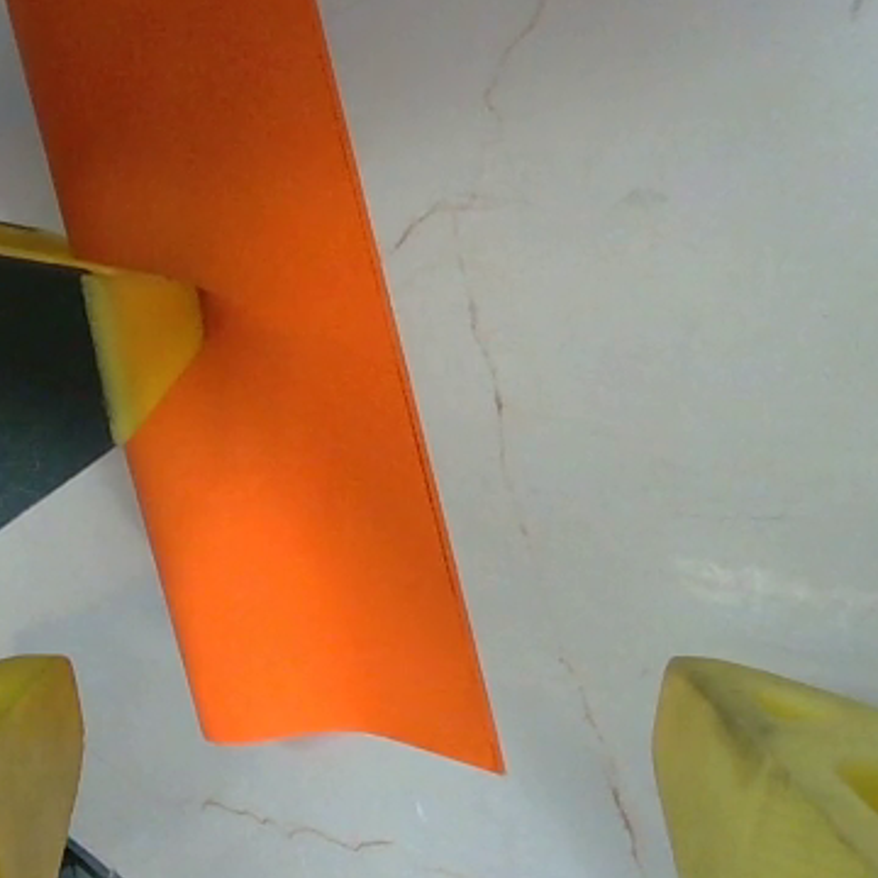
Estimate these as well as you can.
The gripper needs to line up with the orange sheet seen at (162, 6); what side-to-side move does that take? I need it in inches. 1.8 in left, more or less.
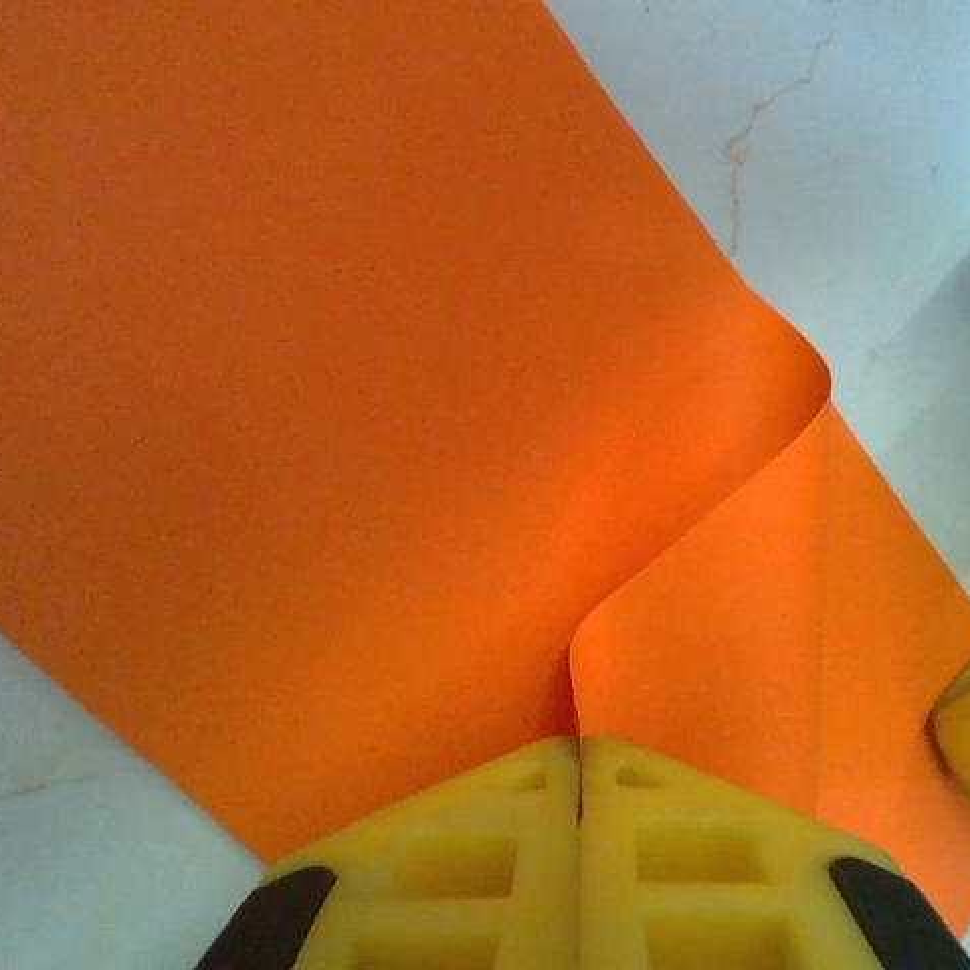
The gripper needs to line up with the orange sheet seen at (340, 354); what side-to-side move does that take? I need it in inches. 1.1 in left, more or less.
